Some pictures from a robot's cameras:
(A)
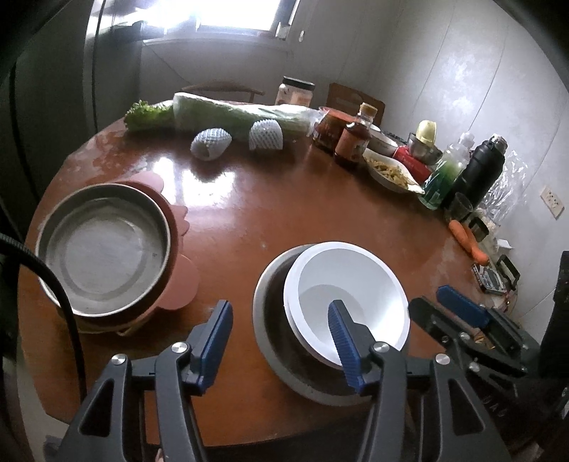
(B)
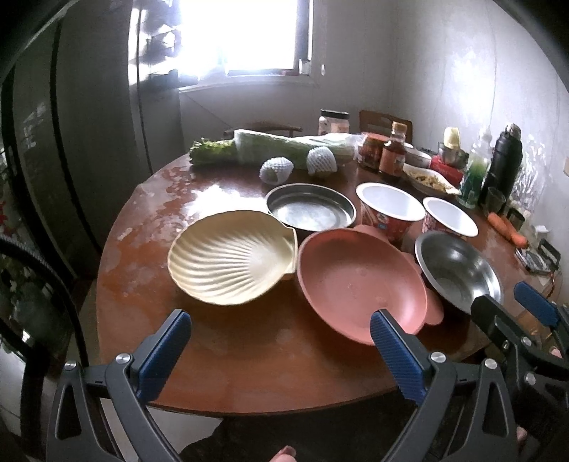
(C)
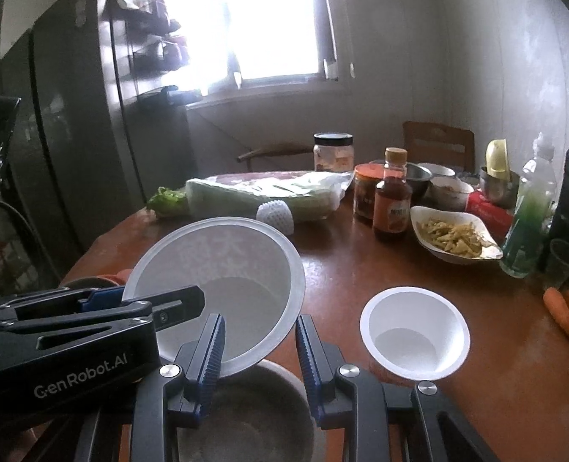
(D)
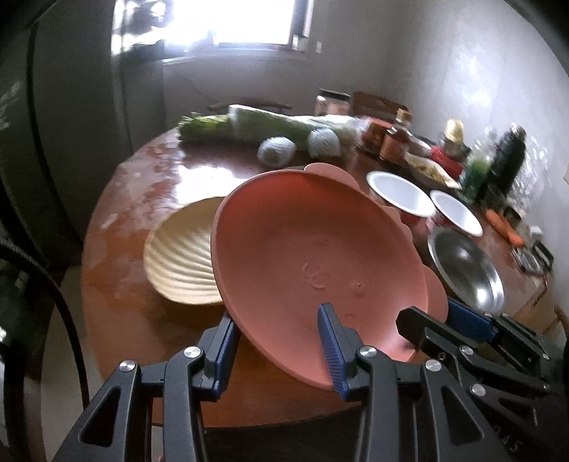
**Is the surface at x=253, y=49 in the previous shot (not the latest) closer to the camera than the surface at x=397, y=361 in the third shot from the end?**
No.

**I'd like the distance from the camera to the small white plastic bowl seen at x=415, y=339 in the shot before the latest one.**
About 23.7 centimeters.

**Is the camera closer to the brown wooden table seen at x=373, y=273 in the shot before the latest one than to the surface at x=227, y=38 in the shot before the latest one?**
Yes.

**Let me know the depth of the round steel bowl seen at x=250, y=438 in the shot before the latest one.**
About 16.5 centimeters.

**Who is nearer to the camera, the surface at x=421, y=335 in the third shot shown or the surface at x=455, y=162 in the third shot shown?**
The surface at x=421, y=335 in the third shot shown.

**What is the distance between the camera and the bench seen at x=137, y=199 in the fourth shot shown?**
About 28.7 centimeters.

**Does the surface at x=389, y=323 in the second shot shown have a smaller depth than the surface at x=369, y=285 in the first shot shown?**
Yes.

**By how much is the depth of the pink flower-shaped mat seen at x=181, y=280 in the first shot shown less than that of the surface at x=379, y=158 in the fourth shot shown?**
34.0 centimeters.

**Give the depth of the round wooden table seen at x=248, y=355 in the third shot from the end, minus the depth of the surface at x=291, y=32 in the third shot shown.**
-99.9 centimeters.

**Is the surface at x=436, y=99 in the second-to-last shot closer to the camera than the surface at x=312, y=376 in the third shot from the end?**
No.

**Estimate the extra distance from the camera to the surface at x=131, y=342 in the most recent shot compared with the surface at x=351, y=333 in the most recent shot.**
About 5.3 centimeters.

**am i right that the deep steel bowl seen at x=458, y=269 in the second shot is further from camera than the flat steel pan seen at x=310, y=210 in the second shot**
No.

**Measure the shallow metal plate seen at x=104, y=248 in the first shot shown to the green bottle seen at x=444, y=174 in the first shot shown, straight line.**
About 62.6 centimeters.

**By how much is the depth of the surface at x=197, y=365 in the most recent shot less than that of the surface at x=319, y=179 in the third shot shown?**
38.7 centimeters.

